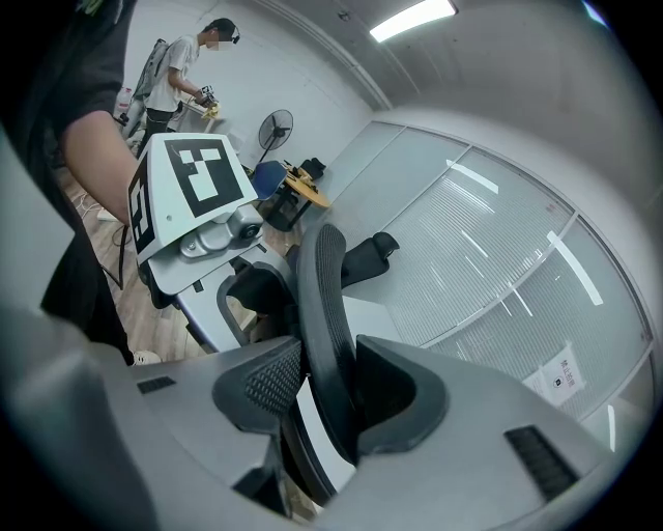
Depth-wise, the spot at pixel (x=328, y=207) exceeds the spot at pixel (x=428, y=165) by 0.99 m.
Measured point to point, the spot at pixel (x=405, y=271) and the spot at pixel (x=314, y=214) are 1.81 m apart.
Measured from the camera, the spot at pixel (x=336, y=158) is 2.67 m away.
Looking through the camera, the spot at pixel (x=434, y=173) is about 1.20 m away.
The distance from the spot at pixel (x=428, y=165) to the spot at pixel (x=336, y=158) is 1.96 m.
Relative to the camera, the spot at pixel (x=433, y=318) sits at a depth of 0.97 m.
